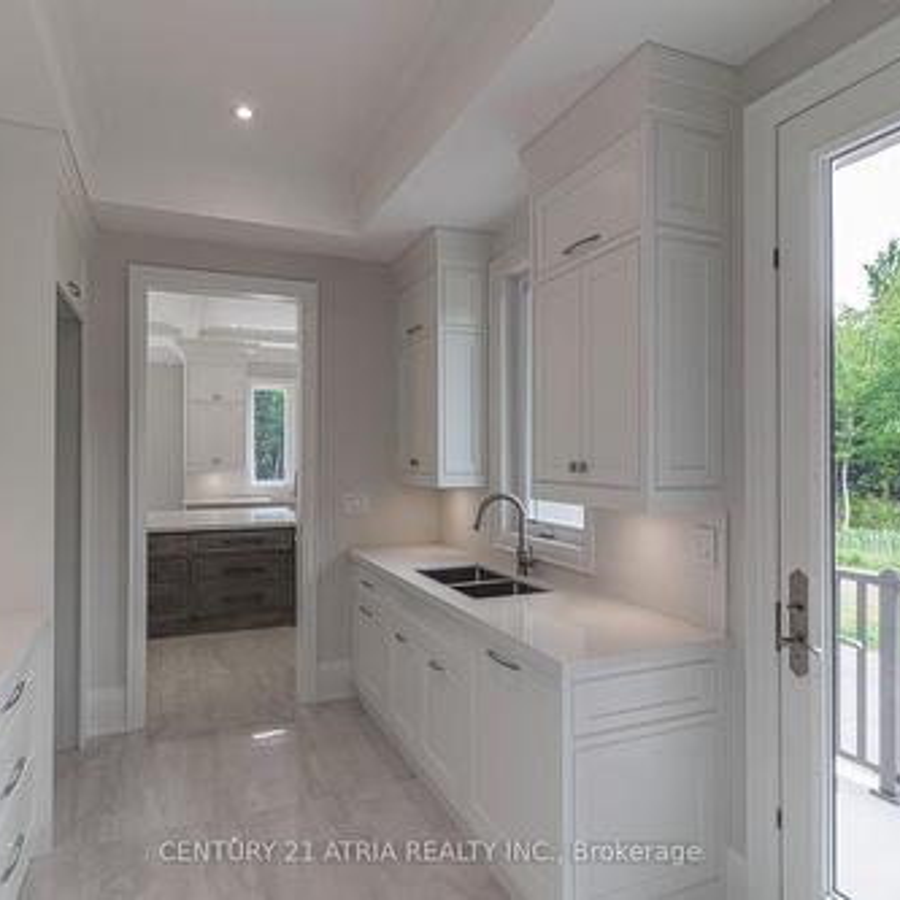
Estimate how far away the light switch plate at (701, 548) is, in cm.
216.0
